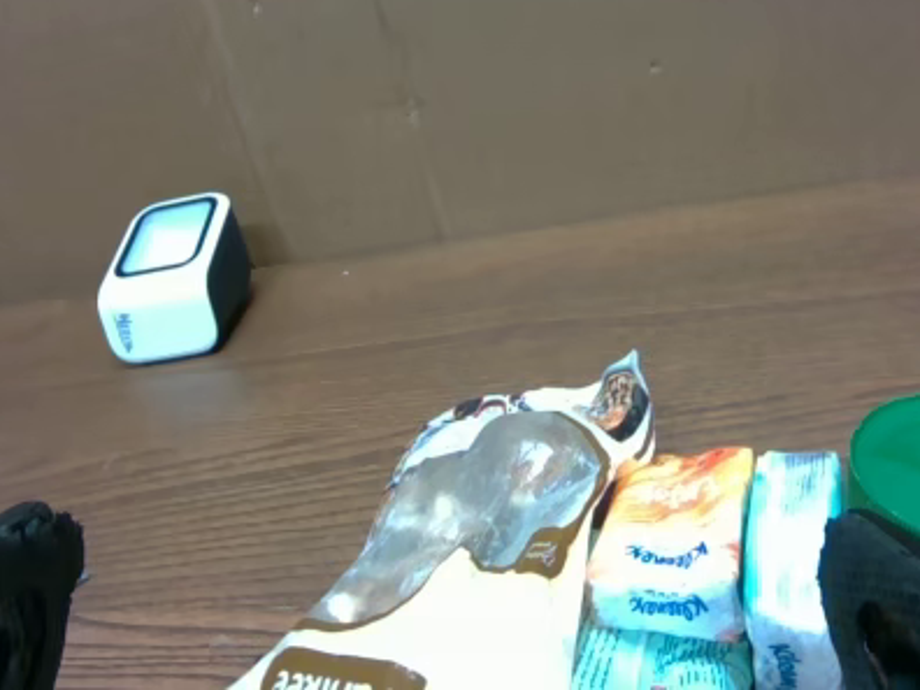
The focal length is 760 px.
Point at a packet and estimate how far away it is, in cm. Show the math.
Pixel: (667, 551)
Edges: (599, 536), (739, 545)
Size in the image = sqrt((739 - 599)**2 + (545 - 536)**2) = 140 px
Physical size ~ 4.7 cm
Distance from the camera = focal length * physical size / size in the image = 760 * 4.7 / 140 = 25.5 cm
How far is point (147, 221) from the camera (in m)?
0.616
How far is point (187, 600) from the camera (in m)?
0.348
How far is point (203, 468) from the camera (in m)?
0.439
